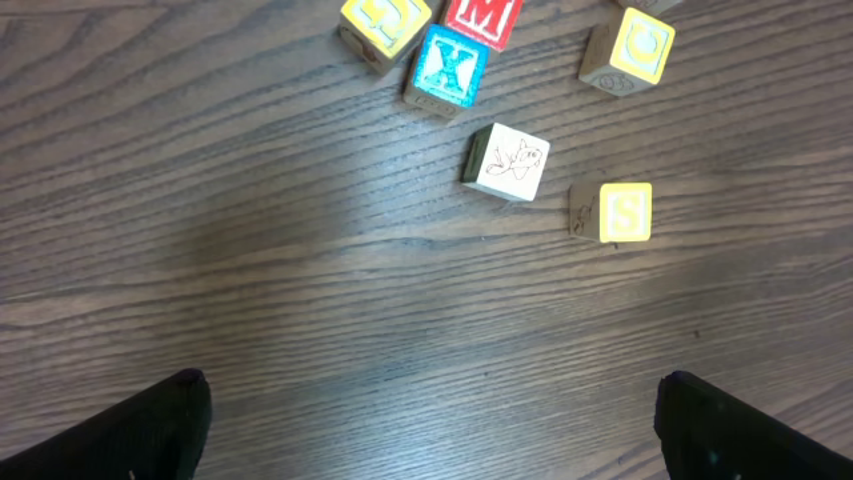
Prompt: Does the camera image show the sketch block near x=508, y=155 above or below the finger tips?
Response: above

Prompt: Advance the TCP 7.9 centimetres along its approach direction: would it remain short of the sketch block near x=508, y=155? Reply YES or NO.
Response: YES

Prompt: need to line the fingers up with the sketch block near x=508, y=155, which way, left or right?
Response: right

